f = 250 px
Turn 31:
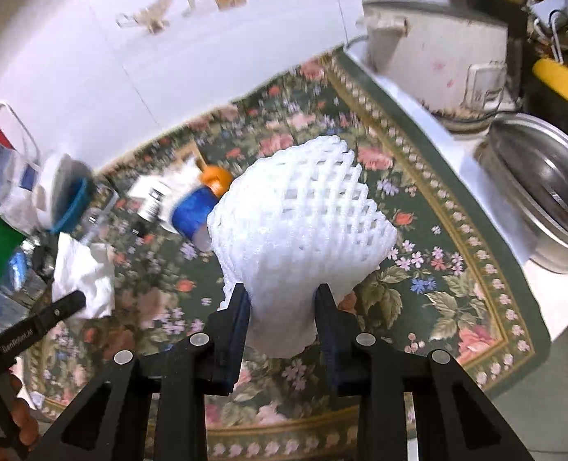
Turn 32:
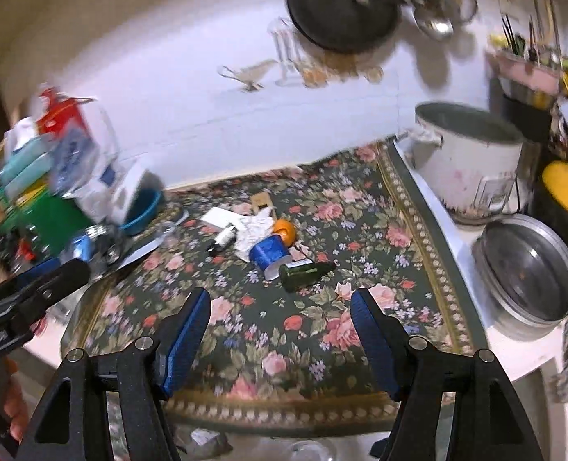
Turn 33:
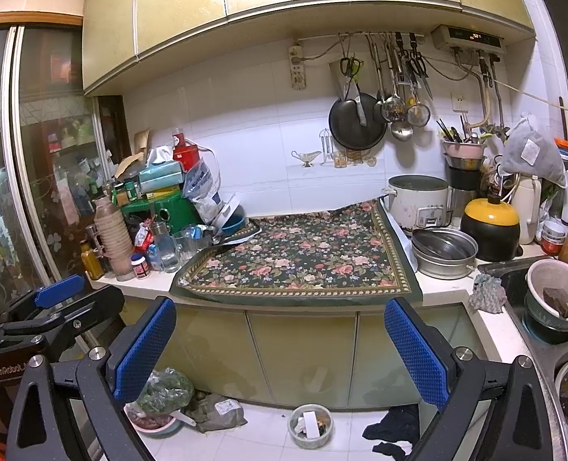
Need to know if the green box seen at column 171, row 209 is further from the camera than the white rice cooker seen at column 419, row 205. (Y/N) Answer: Y
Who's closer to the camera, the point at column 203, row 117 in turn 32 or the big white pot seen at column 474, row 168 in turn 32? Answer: the big white pot seen at column 474, row 168 in turn 32
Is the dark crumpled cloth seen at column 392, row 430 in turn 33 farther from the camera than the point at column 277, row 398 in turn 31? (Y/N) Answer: Y
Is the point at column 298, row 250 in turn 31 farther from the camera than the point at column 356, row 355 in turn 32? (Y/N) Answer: N
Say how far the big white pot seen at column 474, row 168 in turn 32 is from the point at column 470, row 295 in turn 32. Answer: 8.0 in
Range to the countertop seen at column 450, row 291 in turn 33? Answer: 21.0 in
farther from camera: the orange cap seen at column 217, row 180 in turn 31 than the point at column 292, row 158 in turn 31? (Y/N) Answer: Y
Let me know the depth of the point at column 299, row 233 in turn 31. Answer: 4.5 in
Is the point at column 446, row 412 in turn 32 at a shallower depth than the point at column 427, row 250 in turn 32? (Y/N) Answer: Y
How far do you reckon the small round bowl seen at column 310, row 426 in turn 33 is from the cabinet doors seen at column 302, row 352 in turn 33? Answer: 14.8 in
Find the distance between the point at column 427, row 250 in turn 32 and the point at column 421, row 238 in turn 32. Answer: 1.2 in
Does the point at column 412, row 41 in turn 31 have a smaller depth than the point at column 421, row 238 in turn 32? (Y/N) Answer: Y
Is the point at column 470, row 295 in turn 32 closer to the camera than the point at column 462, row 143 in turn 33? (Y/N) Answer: Y
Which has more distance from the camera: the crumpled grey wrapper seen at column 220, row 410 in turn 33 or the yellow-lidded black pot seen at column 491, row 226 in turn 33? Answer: the crumpled grey wrapper
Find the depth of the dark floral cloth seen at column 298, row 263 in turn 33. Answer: 31.4 in
